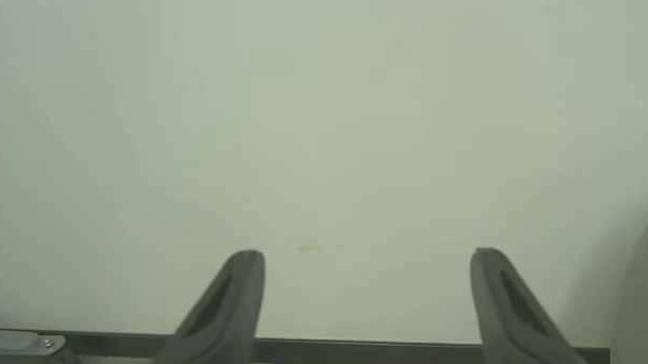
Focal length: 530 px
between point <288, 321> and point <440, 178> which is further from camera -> Point <288, 321>.
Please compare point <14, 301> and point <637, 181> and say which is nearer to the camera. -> Point <637, 181>.
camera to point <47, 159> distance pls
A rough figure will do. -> 76 centimetres.
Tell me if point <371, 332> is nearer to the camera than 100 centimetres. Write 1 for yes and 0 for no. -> 1
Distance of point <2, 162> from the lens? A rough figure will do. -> 78 centimetres.
